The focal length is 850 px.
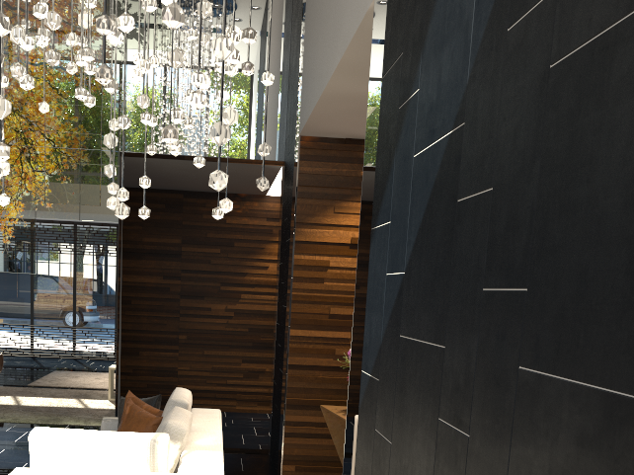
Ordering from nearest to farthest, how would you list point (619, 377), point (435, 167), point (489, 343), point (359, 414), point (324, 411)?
1. point (619, 377)
2. point (489, 343)
3. point (435, 167)
4. point (359, 414)
5. point (324, 411)

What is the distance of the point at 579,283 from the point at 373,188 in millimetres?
2055

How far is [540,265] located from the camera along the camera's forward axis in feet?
5.42

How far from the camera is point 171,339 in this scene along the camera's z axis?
36.1ft

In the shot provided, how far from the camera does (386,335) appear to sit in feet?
9.85

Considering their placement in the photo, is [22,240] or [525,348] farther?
[22,240]

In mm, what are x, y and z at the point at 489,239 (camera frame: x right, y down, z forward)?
(382, 9, 1975)

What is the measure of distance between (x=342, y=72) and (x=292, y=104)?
9.14ft

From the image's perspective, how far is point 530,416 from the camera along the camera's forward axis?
63.1 inches

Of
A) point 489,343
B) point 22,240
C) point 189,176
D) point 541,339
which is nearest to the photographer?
point 541,339

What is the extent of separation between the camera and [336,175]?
702 centimetres

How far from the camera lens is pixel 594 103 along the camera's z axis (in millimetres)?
1507

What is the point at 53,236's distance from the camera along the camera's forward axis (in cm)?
807

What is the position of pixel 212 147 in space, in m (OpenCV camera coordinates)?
(-0.97, -0.81, 8.29)

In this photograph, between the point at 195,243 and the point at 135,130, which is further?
the point at 195,243

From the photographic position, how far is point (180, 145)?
8.50ft

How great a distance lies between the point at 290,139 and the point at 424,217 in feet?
17.3

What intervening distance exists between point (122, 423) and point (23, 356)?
8.90ft

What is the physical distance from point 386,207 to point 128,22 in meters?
1.18

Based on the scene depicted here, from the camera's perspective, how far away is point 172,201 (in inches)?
438

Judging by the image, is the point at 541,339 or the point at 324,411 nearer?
the point at 541,339

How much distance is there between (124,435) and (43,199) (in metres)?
3.58

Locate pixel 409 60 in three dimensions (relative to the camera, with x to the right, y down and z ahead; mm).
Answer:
(296, -555, 3025)
